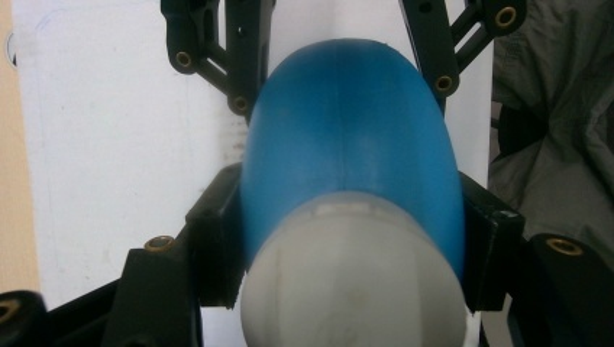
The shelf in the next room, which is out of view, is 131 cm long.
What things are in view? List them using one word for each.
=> Bottle, gripper, fabric
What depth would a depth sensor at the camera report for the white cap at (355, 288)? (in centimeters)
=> 5.0 centimeters.
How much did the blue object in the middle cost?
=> I can't tell its price from the photo.
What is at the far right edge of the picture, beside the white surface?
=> Dark grey crumpled material
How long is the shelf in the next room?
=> The shelf in the next room is 131 cm long.
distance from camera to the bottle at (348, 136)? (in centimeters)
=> 6.5 centimeters.
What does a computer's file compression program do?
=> It makes files take up less storage space.
